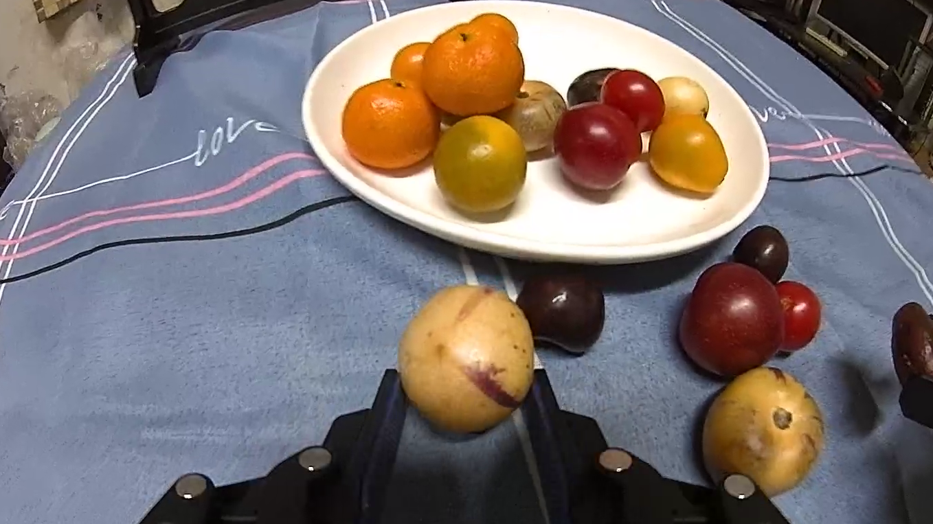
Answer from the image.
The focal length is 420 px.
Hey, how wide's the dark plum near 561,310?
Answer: 3.1 cm
